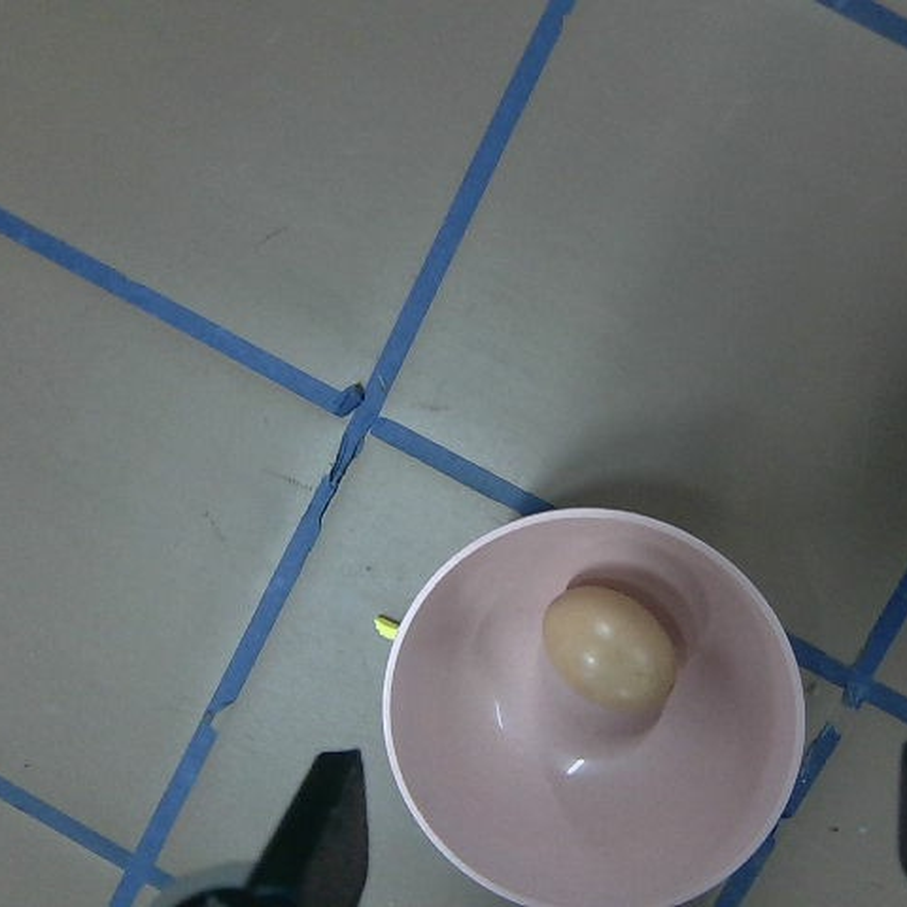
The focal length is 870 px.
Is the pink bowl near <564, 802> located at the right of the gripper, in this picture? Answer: No.
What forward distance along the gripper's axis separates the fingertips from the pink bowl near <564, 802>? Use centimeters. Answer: 19.1
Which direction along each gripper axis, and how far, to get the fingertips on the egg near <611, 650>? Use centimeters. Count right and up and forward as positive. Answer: [0.8, -3.6, 17.4]
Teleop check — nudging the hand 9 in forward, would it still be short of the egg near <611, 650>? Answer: No.
